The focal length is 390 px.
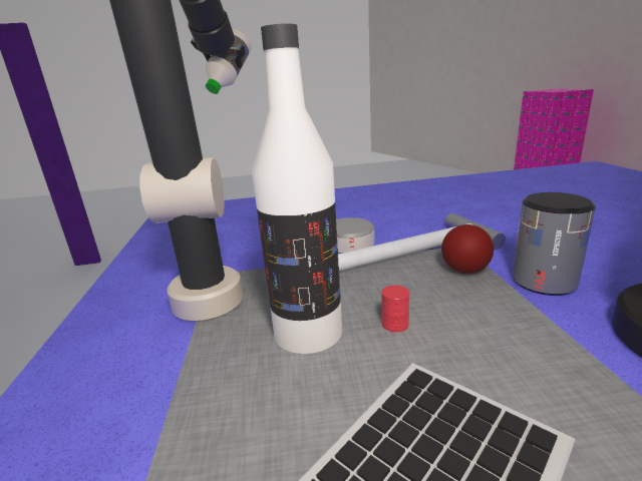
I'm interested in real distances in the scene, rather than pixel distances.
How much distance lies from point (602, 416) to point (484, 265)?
0.225 meters

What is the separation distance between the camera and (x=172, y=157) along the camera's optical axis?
1.321 ft

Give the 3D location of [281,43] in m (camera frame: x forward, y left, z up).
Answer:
(0.309, 0.032, 0.157)

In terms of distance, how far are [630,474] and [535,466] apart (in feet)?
0.228

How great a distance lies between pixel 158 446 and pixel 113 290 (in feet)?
1.038

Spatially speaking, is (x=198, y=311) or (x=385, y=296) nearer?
(x=385, y=296)

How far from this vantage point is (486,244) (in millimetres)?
495

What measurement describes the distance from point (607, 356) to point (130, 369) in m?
0.465

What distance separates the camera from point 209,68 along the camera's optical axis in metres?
0.824

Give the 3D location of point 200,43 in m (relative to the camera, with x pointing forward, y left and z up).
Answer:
(0.764, 0.238, 0.388)

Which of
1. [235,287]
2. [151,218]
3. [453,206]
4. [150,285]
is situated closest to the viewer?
[151,218]

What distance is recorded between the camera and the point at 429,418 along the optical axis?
29.4cm

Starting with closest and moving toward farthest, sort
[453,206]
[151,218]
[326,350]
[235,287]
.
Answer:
[326,350] → [151,218] → [235,287] → [453,206]

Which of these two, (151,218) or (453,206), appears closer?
(151,218)

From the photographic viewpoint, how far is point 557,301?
0.455m

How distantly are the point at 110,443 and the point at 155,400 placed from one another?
0.048 m

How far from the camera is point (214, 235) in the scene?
18.19 inches

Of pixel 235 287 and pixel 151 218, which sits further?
pixel 235 287

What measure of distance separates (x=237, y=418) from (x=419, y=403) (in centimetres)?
15.1

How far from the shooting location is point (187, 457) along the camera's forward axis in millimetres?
295

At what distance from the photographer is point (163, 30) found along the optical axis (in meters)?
0.358

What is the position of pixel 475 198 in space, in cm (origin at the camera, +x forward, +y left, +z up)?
(83.3, -33.3, 9.0)

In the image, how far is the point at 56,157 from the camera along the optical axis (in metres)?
2.275
